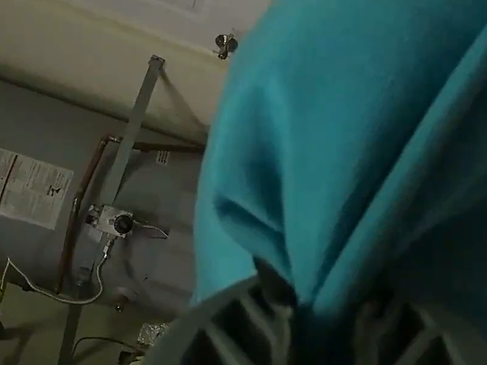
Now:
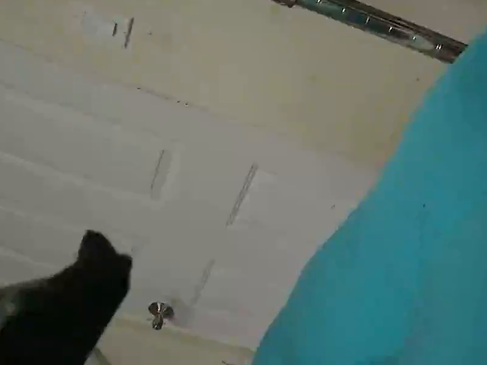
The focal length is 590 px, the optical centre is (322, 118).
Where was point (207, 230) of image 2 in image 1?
out of view
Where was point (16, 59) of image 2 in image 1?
out of view
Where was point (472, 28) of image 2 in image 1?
out of view
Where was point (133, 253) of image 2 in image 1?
out of view
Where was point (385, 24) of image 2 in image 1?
out of view
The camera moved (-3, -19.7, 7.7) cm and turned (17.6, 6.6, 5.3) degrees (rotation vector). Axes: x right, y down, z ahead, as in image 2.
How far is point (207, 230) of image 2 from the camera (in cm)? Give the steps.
In image 1: out of view, so can't triangulate
Depth by eye ≈ 151.0 cm
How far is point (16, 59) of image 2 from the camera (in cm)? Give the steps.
In image 1: out of view, so can't triangulate
Depth by eye ≈ 120.8 cm
